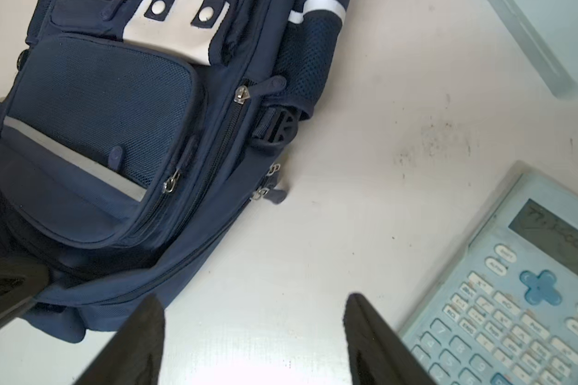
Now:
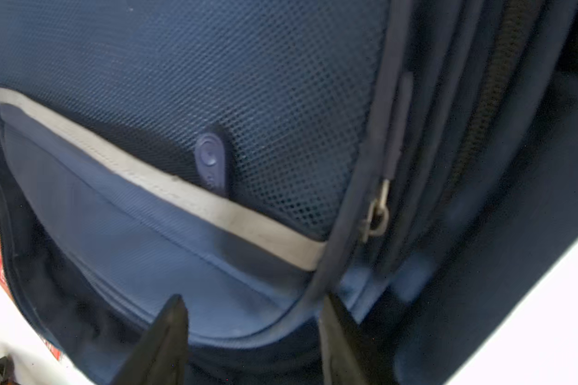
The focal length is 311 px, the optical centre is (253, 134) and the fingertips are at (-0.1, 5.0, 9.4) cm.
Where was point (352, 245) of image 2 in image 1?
[157, 195]
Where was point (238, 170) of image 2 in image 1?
[126, 162]
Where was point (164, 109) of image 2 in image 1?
[101, 136]
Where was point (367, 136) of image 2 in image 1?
[174, 153]
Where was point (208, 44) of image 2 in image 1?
[129, 112]
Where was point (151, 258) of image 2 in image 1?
[68, 204]
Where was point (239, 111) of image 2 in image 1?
[133, 140]
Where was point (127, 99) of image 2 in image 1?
[86, 126]
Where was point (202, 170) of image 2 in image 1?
[110, 161]
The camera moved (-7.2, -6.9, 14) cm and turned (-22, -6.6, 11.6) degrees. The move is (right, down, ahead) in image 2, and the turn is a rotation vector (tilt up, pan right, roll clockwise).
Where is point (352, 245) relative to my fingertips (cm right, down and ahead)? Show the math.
In image 1: (157, 195)
Lens distortion: small
Corrected for the turn = (157, 195) rotated by (22, 6.6, -11.6) degrees = (198, 89)
Parallax in y = 89 − 245 = -156 px
Pixels from centre = 89 − 134 = -45 px
Depth = (focal length × move down − pixels from centre × move ahead) ÷ parallax = (311 × (-6.9) − (-45) × 14) ÷ (-156) = (-2145.9 − (-630)) ÷ (-156) = -1515.9 ÷ (-156) = 9.7 cm
Right of the camera ≈ 3.1 cm
Down from the camera ≈ 3.3 cm
Offset = (right, down, depth) − fingertips = (3.1, 3.3, 9.7) − (-0.1, 5.0, 9.4) = (3.2, -1.7, 0.3) cm
If I closed now, would that point be between the fingertips? maybe
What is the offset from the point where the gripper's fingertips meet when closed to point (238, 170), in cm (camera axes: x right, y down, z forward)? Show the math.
In image 1: (126, 162)
Lens distortion: small
Corrected for the turn = (126, 162) rotated by (22, 6.6, -11.6) degrees = (160, 64)
Parallax in y = 64 − 170 = -106 px
Pixels from centre = 64 − 134 = -70 px
Depth = (focal length × move down − pixels from centre × move ahead) ÷ parallax = (311 × (-6.9) − (-70) × 14) ÷ (-106) = (-2145.9 − (-980)) ÷ (-106) = -1165.9 ÷ (-106) = 11.0 cm
Right of the camera = (x − centre x) × depth ÷ focal length = (238 − 253) × 11.0 ÷ 311 = -0.5 cm
Down from the camera = (y − centre y) × depth ÷ focal length = (170 − 134) × 11.0 ÷ 311 = 1.3 cm
Offset = (right, down, depth) − fingertips = (-0.5, 1.3, 11.0) − (-0.1, 5.0, 9.4) = (-0.4, -3.7, 1.6) cm
If I closed now, would that point be between the fingertips? no
